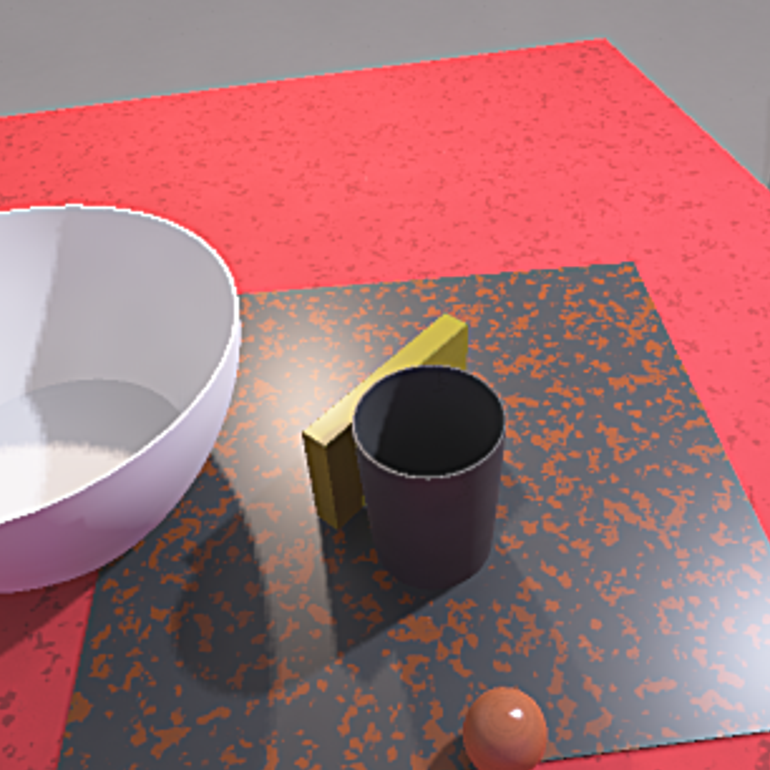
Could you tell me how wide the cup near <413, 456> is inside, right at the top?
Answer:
2.8in
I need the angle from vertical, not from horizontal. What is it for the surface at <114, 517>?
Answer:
17°
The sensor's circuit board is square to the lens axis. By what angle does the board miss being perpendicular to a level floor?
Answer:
45°
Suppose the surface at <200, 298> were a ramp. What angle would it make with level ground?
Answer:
71°
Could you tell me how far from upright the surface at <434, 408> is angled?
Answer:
2°
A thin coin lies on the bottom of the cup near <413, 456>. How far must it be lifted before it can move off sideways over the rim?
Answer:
3.7in
